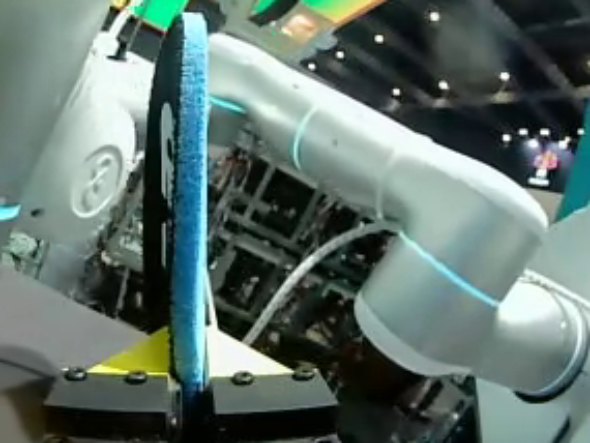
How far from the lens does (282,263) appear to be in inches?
96.53

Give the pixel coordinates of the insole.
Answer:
(187, 299)

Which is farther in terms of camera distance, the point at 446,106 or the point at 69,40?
the point at 446,106

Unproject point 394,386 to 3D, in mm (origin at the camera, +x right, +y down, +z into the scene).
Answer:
(870, 1376, 3445)

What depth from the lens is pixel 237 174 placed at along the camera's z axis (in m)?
2.366

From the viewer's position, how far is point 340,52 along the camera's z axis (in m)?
6.768

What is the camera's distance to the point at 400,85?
22.517ft

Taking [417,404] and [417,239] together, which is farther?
[417,404]

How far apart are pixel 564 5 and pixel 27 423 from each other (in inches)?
235.56

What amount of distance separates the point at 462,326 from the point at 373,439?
262.9cm

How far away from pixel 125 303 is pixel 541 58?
609.8 cm

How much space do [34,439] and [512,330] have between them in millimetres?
577

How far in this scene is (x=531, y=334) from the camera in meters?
0.383

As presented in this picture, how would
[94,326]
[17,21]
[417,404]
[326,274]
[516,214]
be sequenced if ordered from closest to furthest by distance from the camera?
[17,21] < [516,214] < [94,326] < [326,274] < [417,404]

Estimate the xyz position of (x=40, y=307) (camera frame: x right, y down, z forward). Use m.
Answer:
(-0.516, 0.193, 0.789)

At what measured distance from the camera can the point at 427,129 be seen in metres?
6.980

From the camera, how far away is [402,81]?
685.2 centimetres

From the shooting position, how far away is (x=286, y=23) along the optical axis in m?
6.335
